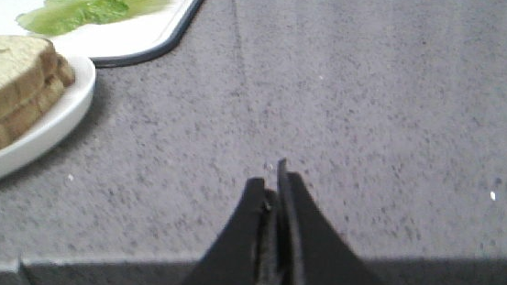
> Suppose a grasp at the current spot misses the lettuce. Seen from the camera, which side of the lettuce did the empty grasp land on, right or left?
right
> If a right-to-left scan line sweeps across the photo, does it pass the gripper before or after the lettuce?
before
